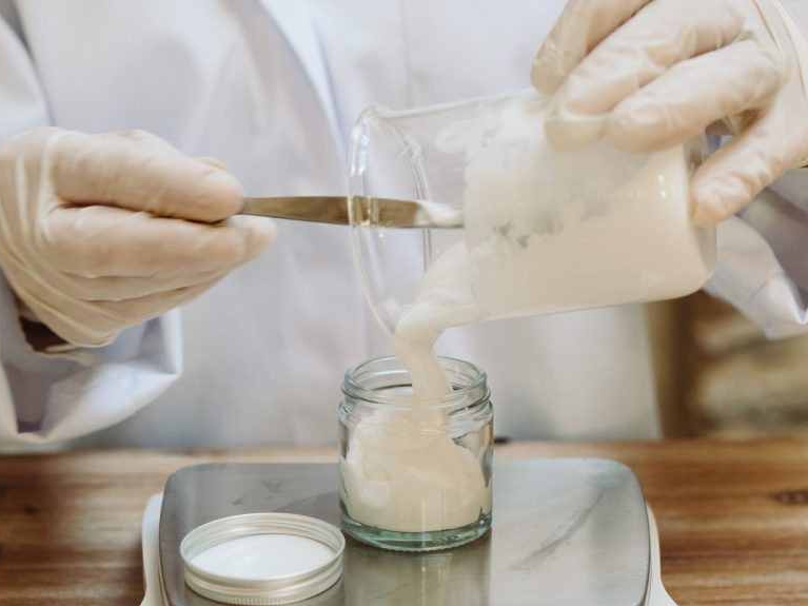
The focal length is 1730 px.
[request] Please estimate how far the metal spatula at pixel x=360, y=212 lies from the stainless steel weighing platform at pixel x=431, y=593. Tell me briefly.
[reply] Roughly 132 mm.
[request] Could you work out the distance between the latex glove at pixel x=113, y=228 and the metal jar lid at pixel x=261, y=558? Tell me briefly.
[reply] About 134 mm, straight-line.
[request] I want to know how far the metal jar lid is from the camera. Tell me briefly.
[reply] Roughly 610 mm from the viewpoint.
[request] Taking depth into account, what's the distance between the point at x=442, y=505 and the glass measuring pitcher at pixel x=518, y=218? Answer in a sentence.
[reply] They're about 117 mm apart.
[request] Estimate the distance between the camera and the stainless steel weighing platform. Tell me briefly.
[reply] Somewhere near 592 mm.
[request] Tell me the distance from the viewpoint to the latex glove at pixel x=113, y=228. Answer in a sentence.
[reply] The camera is 636 mm from the latex glove at pixel x=113, y=228.
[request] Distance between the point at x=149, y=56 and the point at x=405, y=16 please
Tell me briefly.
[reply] approx 119 mm
